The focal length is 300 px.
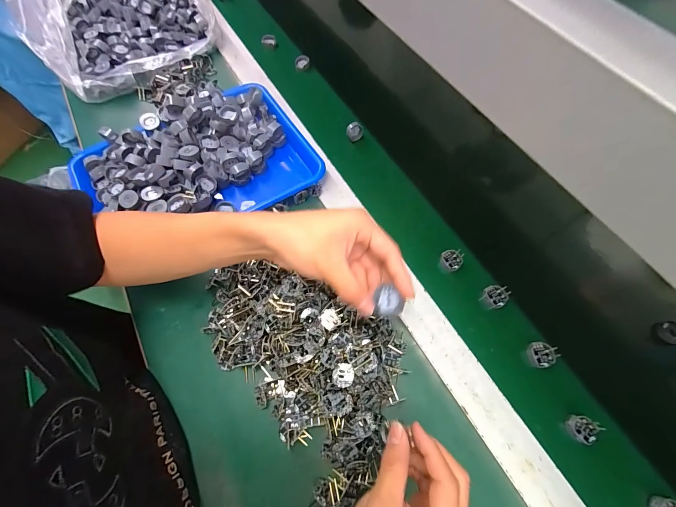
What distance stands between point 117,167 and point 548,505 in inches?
26.59

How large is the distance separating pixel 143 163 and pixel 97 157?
95 millimetres

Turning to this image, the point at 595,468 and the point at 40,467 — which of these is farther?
the point at 595,468

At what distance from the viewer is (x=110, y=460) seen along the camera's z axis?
0.24 meters

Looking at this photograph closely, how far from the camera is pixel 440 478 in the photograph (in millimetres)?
222

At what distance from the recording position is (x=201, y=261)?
1.016ft

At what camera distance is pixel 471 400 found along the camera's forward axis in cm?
34.5

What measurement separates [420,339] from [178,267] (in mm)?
290

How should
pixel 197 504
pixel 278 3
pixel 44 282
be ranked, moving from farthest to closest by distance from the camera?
1. pixel 278 3
2. pixel 197 504
3. pixel 44 282

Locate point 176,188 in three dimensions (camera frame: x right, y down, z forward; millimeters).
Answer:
(-231, -94, 437)

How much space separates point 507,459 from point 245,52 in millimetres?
778

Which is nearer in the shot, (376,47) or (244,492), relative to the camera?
(244,492)

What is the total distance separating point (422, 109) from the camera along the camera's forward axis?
1.10 metres

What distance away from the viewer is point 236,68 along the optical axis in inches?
23.47

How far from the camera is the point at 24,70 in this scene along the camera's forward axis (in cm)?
85.9

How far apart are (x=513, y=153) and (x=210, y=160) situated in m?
0.86

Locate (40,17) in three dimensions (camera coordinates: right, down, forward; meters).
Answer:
(-0.500, -0.398, 0.513)

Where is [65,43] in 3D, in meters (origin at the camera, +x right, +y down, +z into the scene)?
(-0.474, -0.365, 0.530)

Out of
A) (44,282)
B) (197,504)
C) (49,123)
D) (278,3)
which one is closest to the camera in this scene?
(44,282)

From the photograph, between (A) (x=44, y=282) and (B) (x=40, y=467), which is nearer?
(B) (x=40, y=467)

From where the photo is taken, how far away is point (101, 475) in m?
0.22

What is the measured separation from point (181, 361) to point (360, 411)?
219 mm

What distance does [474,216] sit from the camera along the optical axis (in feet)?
3.47
